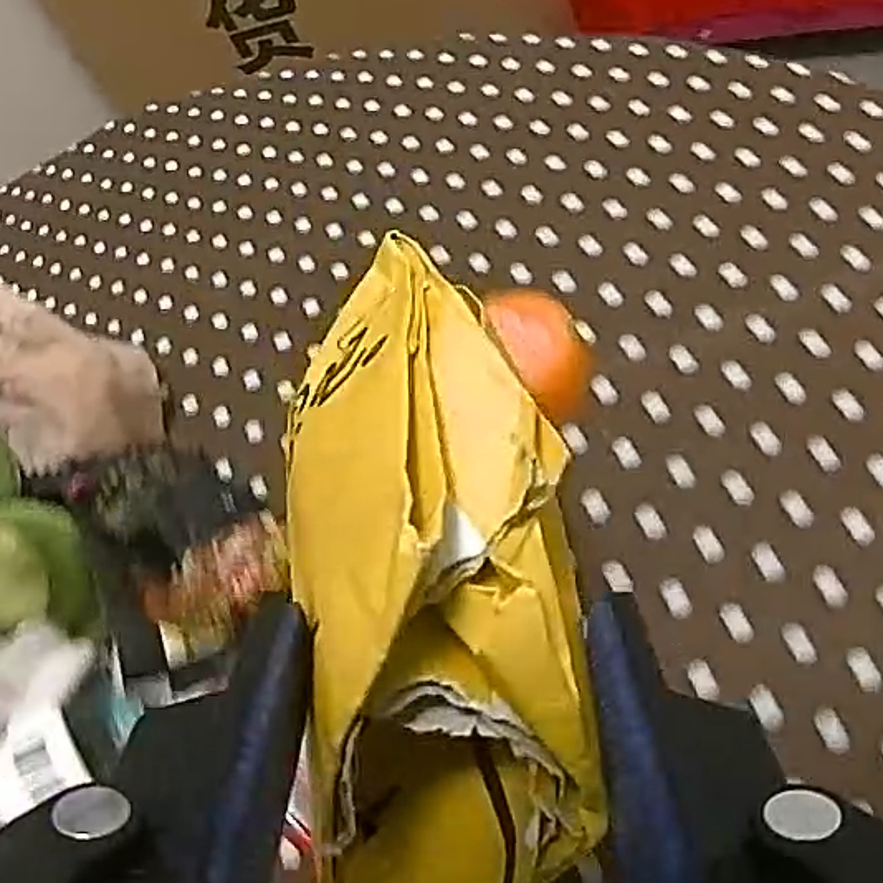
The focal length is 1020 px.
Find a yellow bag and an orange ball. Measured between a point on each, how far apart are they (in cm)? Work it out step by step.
Yellow bag: pixel (457, 754), depth ≈ 10.9 cm
Orange ball: pixel (529, 323), depth ≈ 20.4 cm
Gap in the image plane ≈ 5.5 cm
Depth gap = 20.4 - 10.9 = 9.5 cm
Straight-line distance = √(gap in the image plane² + depth gap²) = √(5.5² + 9.5²) = 11.0 cm
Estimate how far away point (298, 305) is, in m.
0.254
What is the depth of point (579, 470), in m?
0.195
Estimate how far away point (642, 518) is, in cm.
18.4
